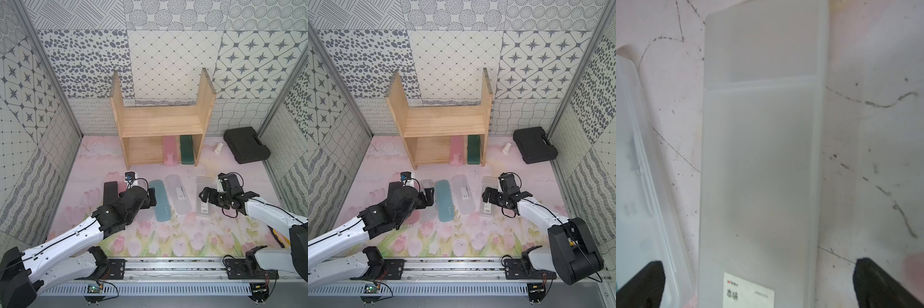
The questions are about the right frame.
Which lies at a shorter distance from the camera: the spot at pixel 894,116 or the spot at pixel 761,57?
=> the spot at pixel 894,116
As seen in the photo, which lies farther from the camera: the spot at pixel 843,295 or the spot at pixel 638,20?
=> the spot at pixel 638,20
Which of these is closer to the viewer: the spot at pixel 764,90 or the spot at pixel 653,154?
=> the spot at pixel 764,90
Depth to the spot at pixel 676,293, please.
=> 16 cm
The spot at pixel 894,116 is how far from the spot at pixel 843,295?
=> 10 cm
